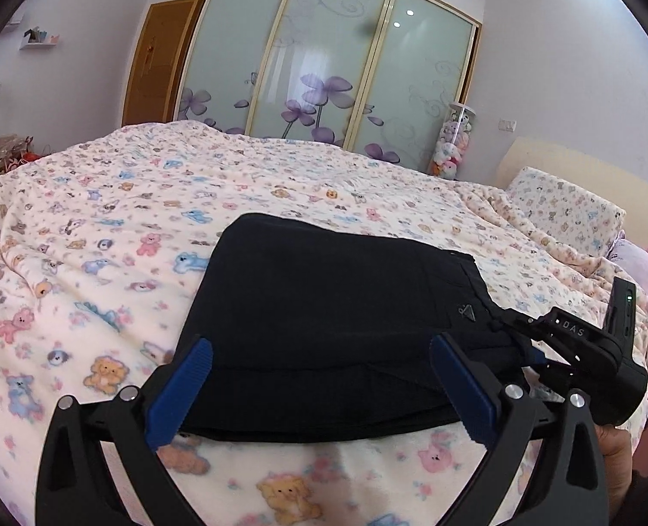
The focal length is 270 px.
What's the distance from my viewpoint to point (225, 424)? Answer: 11.4 cm
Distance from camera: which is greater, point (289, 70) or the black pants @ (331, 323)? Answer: point (289, 70)
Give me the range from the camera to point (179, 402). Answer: 7.2 cm
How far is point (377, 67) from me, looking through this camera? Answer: 174.6 cm
